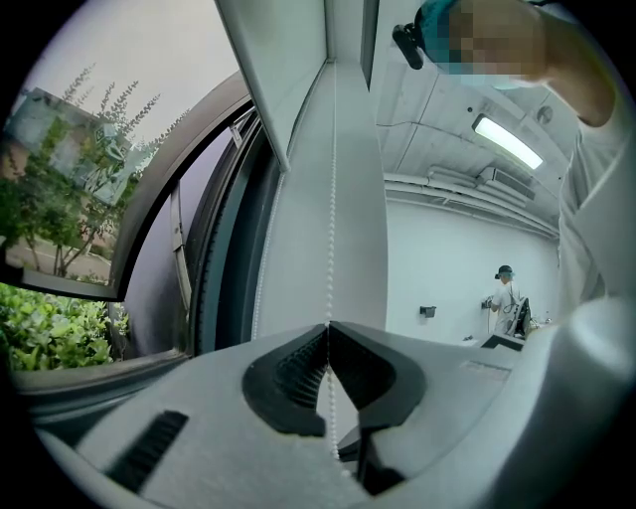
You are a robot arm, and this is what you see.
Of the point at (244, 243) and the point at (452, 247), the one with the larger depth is the point at (452, 247).
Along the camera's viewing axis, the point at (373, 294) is 0.2 metres out.
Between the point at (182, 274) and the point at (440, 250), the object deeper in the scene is the point at (440, 250).
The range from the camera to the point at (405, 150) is 1.4 metres.
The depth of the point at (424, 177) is 1.4 metres.
